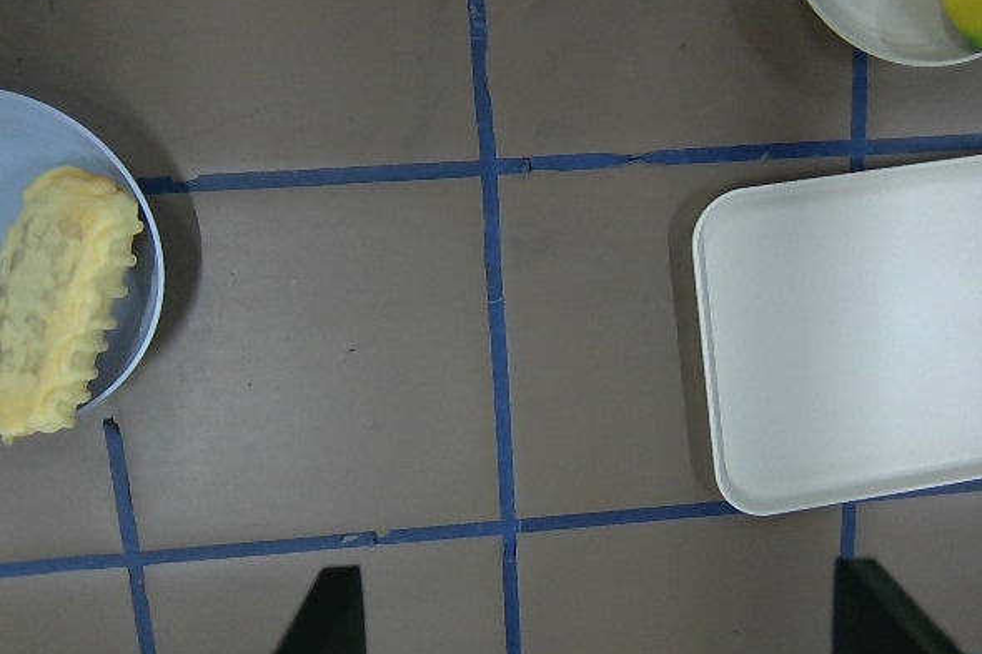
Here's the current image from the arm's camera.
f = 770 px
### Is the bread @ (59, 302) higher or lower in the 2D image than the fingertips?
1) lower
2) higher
2

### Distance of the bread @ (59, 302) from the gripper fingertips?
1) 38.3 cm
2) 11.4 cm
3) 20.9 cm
1

